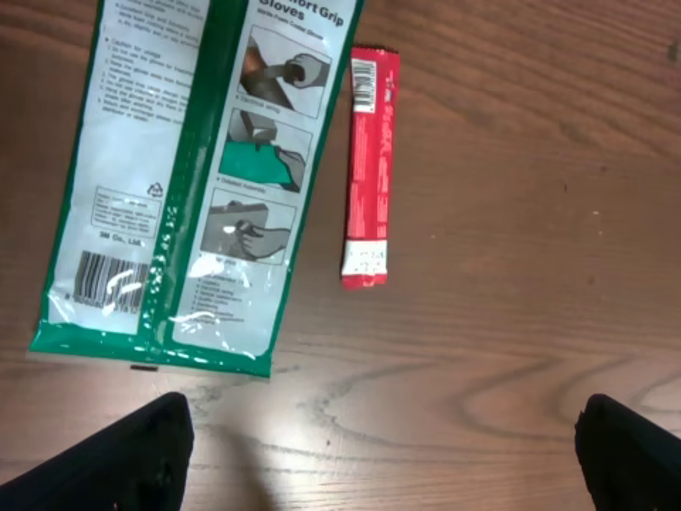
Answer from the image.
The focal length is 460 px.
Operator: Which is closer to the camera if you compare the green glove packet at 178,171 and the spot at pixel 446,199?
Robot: green glove packet at 178,171
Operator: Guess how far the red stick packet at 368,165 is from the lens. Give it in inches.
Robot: 11.9
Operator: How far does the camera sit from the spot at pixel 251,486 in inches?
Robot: 13.5
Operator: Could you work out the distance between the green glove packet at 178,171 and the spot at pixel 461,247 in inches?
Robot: 7.9
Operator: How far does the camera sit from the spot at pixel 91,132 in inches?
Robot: 10.4
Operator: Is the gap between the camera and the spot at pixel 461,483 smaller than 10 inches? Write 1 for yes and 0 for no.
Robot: 0
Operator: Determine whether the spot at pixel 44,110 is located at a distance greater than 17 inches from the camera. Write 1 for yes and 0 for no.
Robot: 0
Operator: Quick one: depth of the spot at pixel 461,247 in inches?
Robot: 13.3
